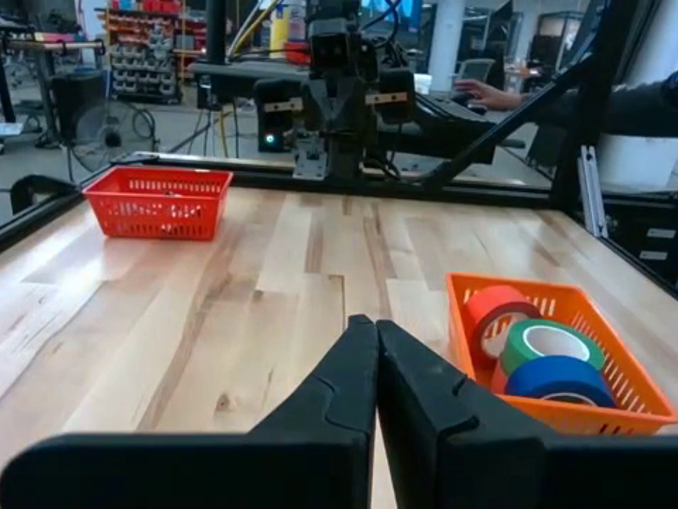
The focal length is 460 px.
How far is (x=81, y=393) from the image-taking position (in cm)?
28.5

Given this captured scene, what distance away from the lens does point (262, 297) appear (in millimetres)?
389

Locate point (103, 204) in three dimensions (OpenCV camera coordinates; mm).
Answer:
(-238, -51, 457)

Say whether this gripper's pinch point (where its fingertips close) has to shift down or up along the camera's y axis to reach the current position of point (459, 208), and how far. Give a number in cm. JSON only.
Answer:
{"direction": "up", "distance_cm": 7.8}

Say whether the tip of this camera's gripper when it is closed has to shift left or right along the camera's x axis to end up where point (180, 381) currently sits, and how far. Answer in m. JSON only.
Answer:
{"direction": "left", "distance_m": 0.114}

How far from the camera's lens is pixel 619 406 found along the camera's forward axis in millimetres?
271

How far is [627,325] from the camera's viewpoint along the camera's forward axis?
0.38 m

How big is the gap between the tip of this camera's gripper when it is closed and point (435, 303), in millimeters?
295

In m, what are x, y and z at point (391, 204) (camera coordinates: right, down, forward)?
(0.067, -0.064, 0.585)

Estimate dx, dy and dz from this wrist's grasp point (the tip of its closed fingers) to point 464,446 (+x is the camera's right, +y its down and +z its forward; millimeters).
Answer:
(6, 2, -56)

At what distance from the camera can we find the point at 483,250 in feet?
1.58

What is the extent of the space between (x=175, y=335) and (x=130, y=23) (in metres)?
3.58

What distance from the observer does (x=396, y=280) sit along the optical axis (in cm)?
42.4

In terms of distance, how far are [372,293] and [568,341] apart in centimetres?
16.6

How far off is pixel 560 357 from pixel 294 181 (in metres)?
0.43

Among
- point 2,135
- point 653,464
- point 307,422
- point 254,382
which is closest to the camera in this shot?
point 653,464

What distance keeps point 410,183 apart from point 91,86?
3141mm

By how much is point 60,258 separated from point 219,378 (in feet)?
0.78

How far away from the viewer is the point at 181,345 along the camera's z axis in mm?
331

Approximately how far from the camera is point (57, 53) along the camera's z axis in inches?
119.66

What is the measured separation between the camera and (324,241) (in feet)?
1.59

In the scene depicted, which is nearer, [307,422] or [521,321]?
[307,422]

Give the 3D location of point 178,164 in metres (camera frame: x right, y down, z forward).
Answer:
(-0.239, -0.134, 0.678)

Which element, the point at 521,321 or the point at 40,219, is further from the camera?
the point at 40,219

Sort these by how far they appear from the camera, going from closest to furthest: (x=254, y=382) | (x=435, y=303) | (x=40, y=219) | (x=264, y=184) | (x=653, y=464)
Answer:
(x=653, y=464)
(x=254, y=382)
(x=435, y=303)
(x=40, y=219)
(x=264, y=184)

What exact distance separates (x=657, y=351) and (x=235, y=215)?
42.6 centimetres
